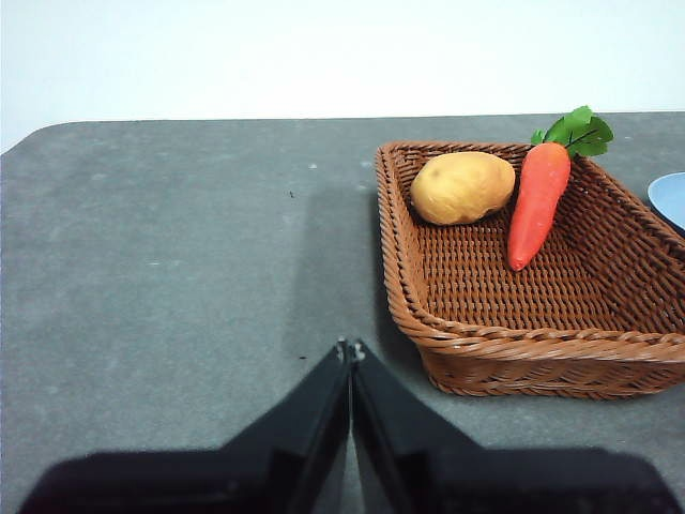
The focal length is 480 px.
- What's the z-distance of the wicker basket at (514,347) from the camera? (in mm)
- ~233 mm
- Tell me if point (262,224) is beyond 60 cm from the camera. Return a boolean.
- false
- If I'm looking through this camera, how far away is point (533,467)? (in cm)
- ~5.4 cm
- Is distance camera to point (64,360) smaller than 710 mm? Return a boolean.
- true
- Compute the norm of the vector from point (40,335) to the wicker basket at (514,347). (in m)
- ~0.289 m
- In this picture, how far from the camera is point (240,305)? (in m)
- ~0.345 m
